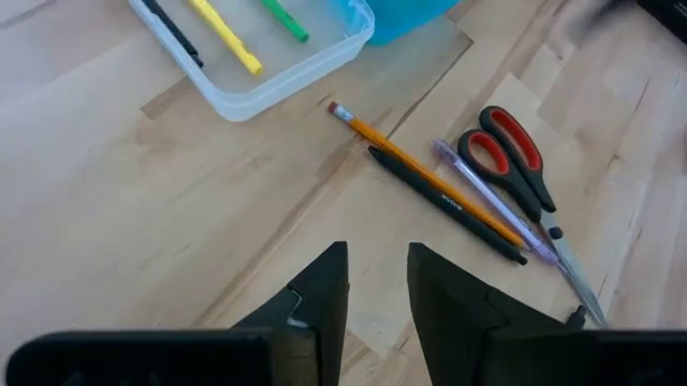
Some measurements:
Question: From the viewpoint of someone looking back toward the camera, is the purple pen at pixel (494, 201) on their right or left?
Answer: left

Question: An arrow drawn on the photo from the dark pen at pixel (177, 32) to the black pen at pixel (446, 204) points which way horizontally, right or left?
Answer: right

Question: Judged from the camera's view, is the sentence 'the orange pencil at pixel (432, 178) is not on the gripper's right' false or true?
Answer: false

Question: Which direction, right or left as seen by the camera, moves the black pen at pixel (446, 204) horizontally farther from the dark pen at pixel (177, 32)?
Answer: right

